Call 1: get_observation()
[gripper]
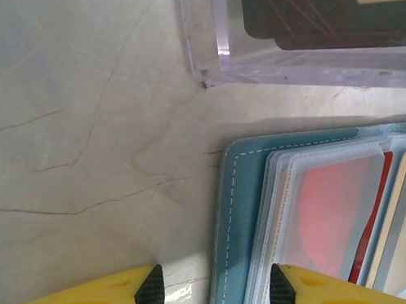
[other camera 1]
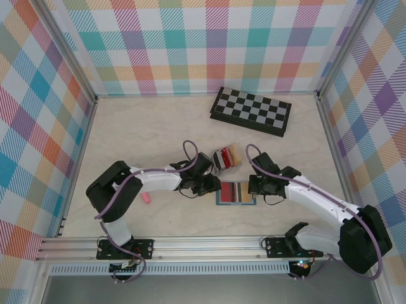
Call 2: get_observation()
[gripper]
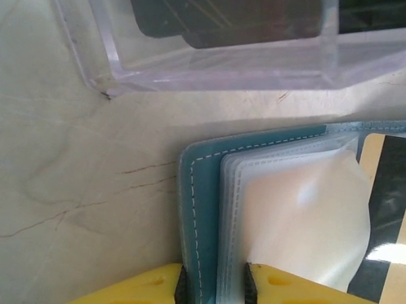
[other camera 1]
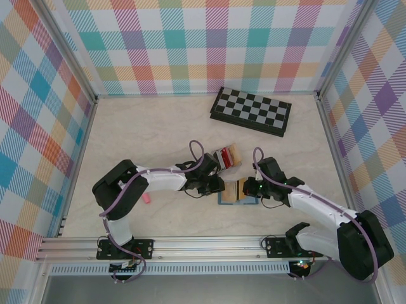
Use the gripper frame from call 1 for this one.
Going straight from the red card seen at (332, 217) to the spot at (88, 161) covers 8.3 centimetres.
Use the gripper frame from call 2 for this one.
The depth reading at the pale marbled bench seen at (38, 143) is 6.5 centimetres.
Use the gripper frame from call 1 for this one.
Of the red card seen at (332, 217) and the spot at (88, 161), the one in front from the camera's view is the spot at (88, 161).
